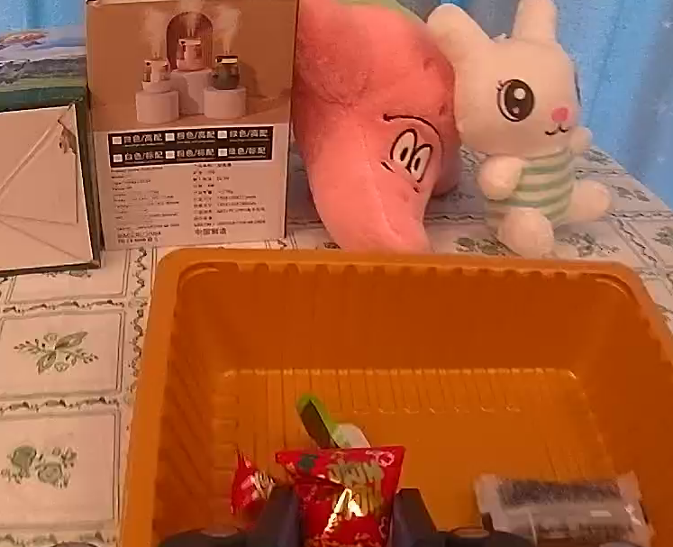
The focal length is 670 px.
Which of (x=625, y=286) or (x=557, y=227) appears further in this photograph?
(x=557, y=227)

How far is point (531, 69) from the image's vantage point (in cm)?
45.4

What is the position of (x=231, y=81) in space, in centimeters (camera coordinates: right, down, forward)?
(-6.8, -12.5, 42.2)

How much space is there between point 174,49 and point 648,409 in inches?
13.85

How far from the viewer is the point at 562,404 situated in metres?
0.379

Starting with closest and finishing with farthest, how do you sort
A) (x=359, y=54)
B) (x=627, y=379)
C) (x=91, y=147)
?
(x=627, y=379), (x=91, y=147), (x=359, y=54)

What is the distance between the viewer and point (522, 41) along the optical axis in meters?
0.472

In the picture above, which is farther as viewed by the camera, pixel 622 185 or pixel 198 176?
pixel 622 185

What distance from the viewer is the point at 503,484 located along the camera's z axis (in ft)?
1.019

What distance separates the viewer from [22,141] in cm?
38.8

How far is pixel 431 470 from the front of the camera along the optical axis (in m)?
0.335

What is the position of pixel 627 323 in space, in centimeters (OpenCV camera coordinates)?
(16.7, 2.6, 36.1)

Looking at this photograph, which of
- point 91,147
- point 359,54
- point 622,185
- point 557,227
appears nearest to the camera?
point 91,147

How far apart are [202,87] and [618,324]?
0.973 feet

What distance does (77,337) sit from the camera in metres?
0.393

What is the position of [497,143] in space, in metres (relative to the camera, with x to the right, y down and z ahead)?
(0.115, -0.095, 0.469)

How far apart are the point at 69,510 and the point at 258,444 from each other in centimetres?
10.3

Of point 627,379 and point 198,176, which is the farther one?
point 198,176

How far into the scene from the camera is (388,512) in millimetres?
140

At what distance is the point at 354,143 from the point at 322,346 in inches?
6.45

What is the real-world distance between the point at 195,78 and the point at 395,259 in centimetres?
17.8

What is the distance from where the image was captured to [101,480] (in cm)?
31.1

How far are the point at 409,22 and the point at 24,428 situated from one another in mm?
382
